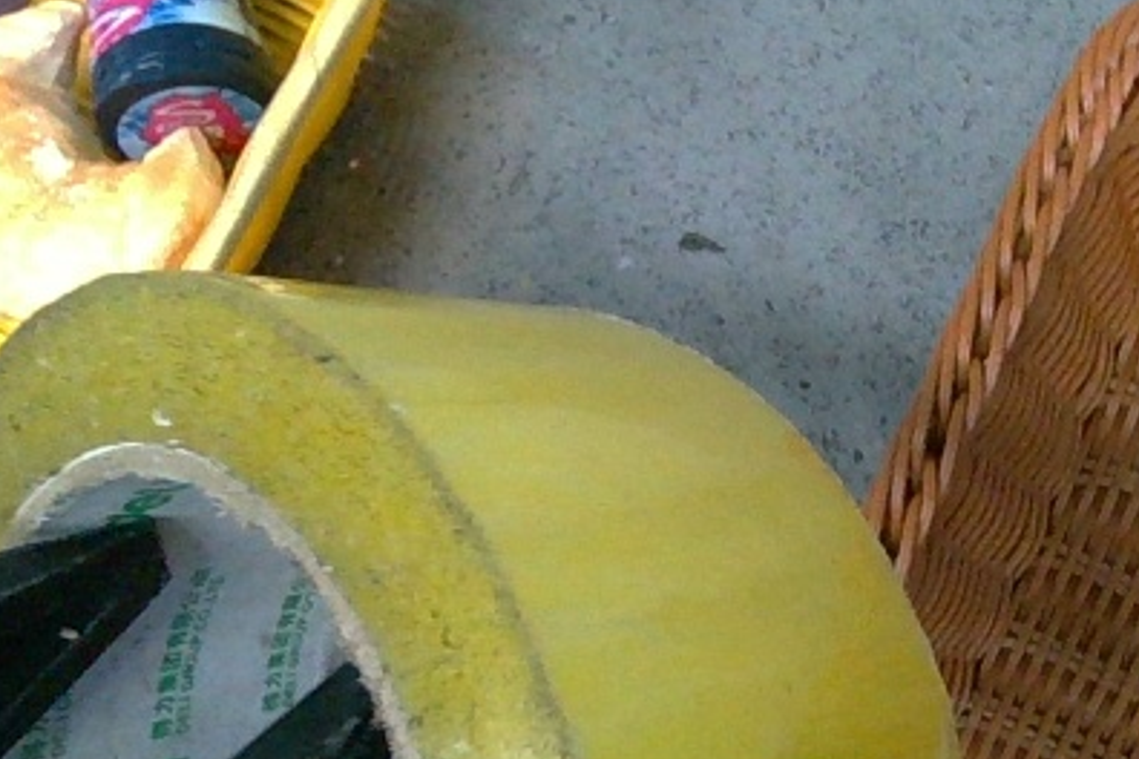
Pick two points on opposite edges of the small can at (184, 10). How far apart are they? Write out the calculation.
Physical size ~ 4.2 cm
Endpoints: (90, 26), (246, 0)
Size in the image = sqrt((246 - 90)**2 + (26 - 0)**2) = 158 px
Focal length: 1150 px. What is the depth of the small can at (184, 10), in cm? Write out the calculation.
Distance from the camera = focal length * physical size / size in the image = 1150 * 4.2 / 158 = 30.6 cm
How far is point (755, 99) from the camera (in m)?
0.34
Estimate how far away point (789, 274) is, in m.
0.32
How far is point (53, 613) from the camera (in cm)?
11.4
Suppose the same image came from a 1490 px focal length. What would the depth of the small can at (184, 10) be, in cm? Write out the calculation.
Distance from the camera = focal length * physical size / size in the image = 1490 * 4.2 / 158 = 39.6 cm
